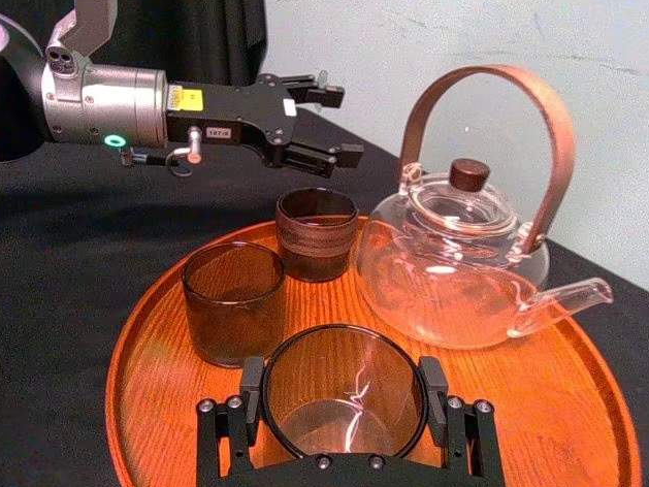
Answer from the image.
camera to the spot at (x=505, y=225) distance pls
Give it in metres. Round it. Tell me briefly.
Measured from the camera, the spot at (x=505, y=225) is 0.27 m away.
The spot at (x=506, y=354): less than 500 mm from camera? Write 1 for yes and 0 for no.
1
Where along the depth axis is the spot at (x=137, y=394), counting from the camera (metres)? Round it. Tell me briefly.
The distance between the lens and the spot at (x=137, y=394) is 0.25 m.
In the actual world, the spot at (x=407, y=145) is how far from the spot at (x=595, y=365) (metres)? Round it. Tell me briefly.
Measured point to point, the spot at (x=407, y=145) and the spot at (x=595, y=365) are 0.21 m apart.
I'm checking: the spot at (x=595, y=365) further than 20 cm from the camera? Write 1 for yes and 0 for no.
1
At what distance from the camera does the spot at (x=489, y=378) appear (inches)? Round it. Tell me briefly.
The distance from the camera to the spot at (x=489, y=378) is 11 in.
